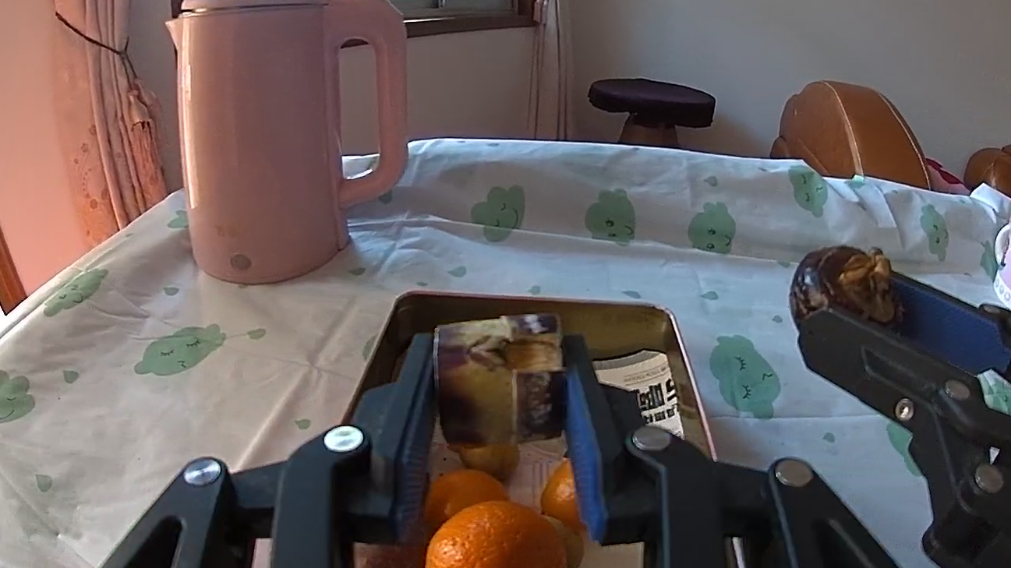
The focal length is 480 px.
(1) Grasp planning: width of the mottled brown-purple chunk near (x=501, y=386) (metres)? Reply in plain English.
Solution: Measured across, the mottled brown-purple chunk near (x=501, y=386) comes to 0.028 metres.
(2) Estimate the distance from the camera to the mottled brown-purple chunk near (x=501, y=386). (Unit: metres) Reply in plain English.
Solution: In camera coordinates, the mottled brown-purple chunk near (x=501, y=386) has a depth of 0.100 metres.
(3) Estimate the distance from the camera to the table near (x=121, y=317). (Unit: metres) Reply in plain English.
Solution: Relative to the camera, the table near (x=121, y=317) sits at a depth of 0.260 metres.
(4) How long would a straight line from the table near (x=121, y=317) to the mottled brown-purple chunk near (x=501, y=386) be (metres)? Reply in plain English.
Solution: In the real scene, the table near (x=121, y=317) and the mottled brown-purple chunk near (x=501, y=386) are separated by 0.316 metres, point to point.
